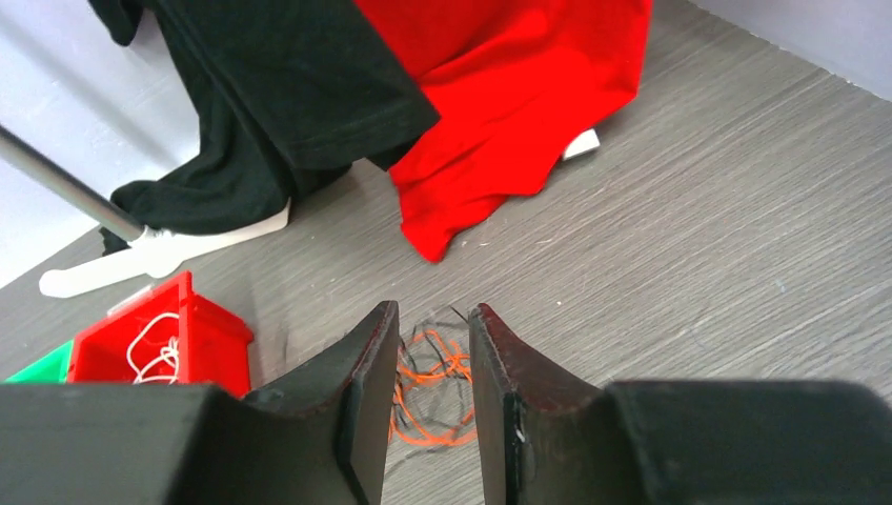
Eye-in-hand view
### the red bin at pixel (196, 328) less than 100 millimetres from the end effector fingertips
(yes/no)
No

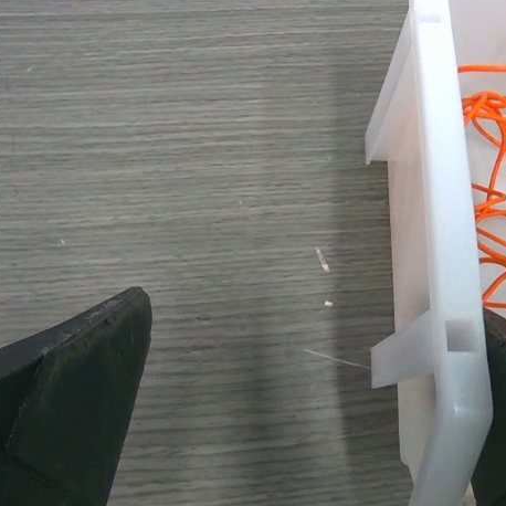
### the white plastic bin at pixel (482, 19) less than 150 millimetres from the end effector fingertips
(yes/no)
Yes

